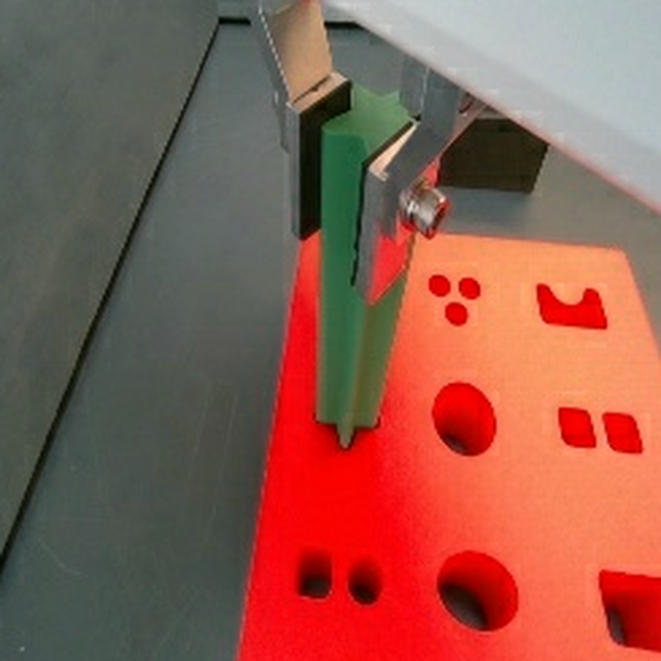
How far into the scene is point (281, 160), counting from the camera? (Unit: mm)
Approximately 430 millimetres.
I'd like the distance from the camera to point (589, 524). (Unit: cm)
Its depth is about 21.6 centimetres.
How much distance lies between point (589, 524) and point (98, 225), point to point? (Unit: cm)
roughly 38.2 centimetres
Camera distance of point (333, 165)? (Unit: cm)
The camera is 13.3 centimetres from point (333, 165).
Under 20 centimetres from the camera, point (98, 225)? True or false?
False
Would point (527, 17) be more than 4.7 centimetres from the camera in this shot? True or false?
True
